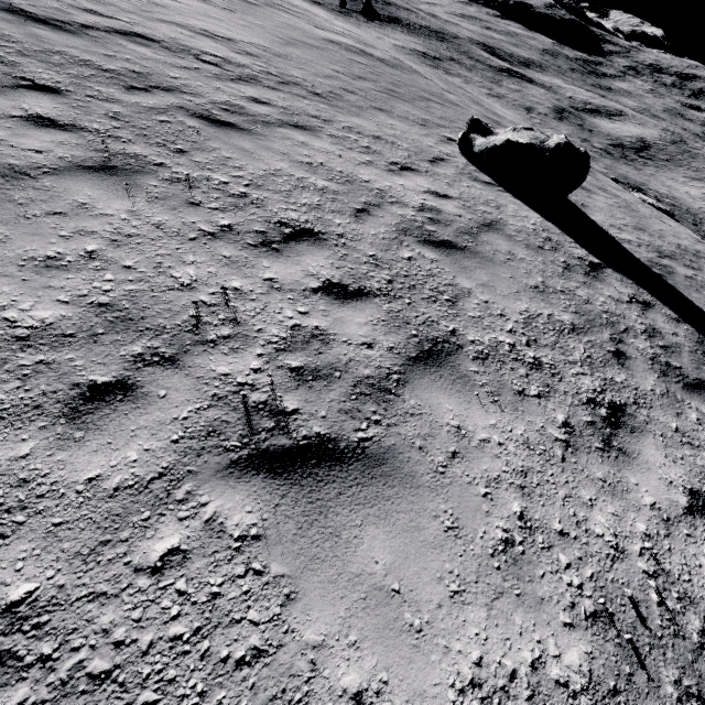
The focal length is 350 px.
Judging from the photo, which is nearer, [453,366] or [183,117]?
[453,366]

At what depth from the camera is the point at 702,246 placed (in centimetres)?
1115

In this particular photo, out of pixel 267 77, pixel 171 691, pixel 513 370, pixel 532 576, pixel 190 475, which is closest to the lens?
pixel 171 691

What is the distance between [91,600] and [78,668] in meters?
0.24

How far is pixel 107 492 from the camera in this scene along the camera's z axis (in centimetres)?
193

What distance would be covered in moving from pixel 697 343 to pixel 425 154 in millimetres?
6576

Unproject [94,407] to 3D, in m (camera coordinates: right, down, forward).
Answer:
(-1.62, 0.34, 2.21)

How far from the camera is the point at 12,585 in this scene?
159cm

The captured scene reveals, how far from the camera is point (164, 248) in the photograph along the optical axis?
11.0ft

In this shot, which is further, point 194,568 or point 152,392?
point 152,392

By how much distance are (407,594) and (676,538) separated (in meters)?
2.62

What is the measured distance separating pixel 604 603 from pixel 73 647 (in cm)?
303

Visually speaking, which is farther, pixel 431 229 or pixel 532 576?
pixel 431 229

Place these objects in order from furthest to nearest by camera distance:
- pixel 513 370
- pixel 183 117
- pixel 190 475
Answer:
pixel 183 117, pixel 513 370, pixel 190 475

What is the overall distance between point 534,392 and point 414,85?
15917 mm

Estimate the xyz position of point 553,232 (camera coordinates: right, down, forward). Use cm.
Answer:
(414, -246, 726)

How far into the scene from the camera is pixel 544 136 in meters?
8.55

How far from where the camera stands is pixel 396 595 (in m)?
2.04

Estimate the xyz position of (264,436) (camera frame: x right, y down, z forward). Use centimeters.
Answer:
(-60, 58, 243)

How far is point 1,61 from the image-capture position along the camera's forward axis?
4.82 m

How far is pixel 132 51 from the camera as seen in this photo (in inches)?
263

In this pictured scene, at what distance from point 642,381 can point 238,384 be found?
5.00 metres

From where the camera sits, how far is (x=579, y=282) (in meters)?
6.03
